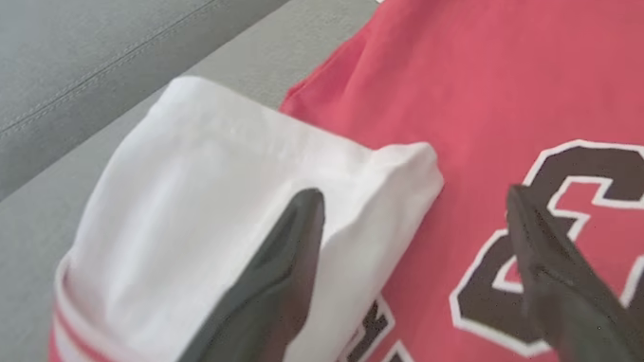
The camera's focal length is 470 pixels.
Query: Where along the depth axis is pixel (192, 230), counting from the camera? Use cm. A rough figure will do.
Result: Estimated at 15 centimetres.
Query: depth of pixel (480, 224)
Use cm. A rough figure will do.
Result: Estimated at 15 centimetres.
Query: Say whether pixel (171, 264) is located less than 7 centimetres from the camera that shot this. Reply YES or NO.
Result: NO
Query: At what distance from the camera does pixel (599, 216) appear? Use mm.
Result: About 122 millimetres from the camera.
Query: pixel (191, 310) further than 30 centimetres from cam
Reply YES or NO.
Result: NO
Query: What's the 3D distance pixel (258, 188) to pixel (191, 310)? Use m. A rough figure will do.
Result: I'd say 0.04 metres.
